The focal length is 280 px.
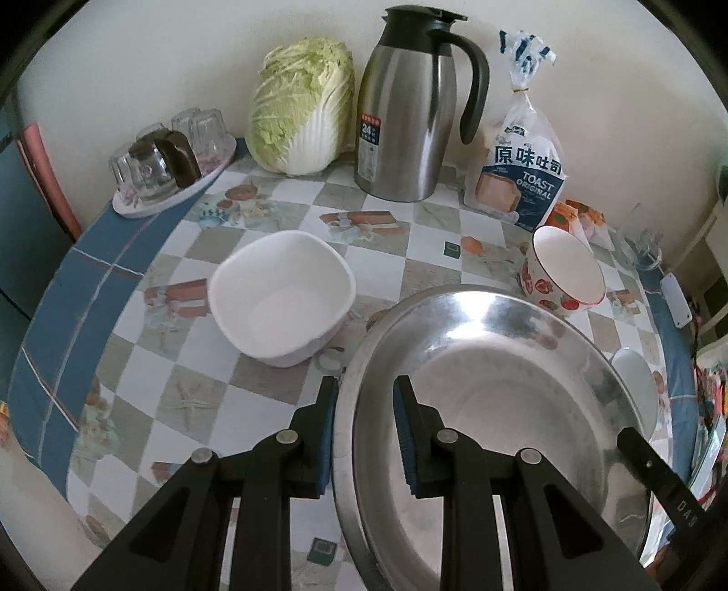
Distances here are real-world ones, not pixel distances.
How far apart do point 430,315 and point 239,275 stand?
0.162 m

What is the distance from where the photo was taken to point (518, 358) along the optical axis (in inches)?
7.24

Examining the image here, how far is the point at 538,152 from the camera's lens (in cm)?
25.5

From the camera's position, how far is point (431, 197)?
377 millimetres

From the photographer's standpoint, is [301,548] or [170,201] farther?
[170,201]

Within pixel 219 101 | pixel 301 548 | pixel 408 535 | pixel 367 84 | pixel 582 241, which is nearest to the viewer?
pixel 408 535

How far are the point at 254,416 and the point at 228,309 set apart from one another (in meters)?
0.091

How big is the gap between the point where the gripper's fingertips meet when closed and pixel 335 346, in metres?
0.121

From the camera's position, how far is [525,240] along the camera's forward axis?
0.345 meters

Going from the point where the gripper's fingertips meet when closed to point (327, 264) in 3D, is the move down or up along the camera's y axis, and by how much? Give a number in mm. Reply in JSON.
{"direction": "up", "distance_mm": 75}

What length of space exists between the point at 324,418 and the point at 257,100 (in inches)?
14.34

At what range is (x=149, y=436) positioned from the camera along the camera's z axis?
18.5cm

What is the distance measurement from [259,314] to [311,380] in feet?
0.278

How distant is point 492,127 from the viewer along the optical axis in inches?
10.75

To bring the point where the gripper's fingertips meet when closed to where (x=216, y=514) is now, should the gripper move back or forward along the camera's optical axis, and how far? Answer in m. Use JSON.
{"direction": "back", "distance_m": 0.078}

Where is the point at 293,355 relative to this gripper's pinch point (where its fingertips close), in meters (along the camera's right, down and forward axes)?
(-0.049, -0.004, 0.062)

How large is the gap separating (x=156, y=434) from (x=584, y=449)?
1.186 feet

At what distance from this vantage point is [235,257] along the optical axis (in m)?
0.216

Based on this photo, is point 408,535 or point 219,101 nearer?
point 408,535

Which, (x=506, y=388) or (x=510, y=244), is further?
(x=510, y=244)

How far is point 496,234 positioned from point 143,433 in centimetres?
47.7

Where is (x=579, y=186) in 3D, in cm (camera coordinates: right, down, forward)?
(42.9, -24.9, 38.5)

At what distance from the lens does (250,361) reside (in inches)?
9.25

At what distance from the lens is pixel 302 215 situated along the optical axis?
0.335m

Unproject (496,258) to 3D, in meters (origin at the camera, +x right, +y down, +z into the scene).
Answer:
(0.168, -0.068, 0.319)

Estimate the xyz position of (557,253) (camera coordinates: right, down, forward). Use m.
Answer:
(0.246, -0.074, 0.286)

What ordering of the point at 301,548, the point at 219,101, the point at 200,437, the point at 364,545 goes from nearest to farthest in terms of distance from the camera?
the point at 364,545, the point at 301,548, the point at 200,437, the point at 219,101
